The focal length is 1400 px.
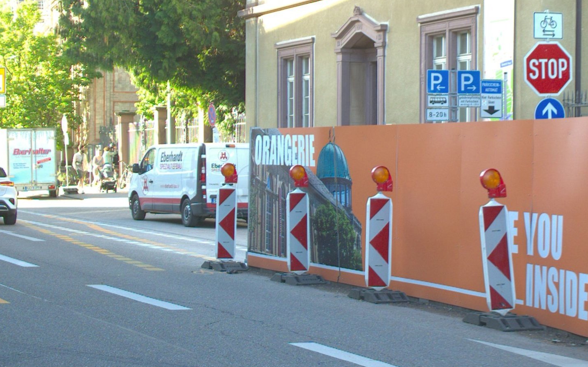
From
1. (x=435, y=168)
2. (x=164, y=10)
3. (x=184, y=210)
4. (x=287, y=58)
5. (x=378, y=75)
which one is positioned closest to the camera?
(x=435, y=168)

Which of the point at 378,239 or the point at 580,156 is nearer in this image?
the point at 580,156

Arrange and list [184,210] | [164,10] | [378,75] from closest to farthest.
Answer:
[184,210] < [378,75] < [164,10]

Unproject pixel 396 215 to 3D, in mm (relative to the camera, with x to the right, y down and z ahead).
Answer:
(1176, 362, 15974)

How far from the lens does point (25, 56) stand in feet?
208

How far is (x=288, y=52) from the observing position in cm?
3963

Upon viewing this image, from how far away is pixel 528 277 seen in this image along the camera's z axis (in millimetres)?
13646

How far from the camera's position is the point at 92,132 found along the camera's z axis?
2612 inches

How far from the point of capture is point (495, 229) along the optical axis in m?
13.5

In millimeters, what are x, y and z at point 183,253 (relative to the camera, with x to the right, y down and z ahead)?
(-1808, 1142, 23030)

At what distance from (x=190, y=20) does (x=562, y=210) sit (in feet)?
99.2

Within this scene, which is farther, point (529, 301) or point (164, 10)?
point (164, 10)

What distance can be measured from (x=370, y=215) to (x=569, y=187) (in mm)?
4246

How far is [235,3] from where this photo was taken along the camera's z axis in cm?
4284

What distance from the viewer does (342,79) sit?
36142 mm

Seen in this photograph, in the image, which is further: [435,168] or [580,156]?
[435,168]

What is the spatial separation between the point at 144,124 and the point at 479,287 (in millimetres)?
43036

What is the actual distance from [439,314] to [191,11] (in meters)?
28.7

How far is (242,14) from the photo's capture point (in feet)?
142

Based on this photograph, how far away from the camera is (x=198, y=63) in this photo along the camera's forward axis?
44.5 metres

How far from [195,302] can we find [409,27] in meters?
18.6

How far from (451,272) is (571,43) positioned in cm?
1255

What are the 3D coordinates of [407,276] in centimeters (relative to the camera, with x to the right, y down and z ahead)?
(130, 107, 1612)
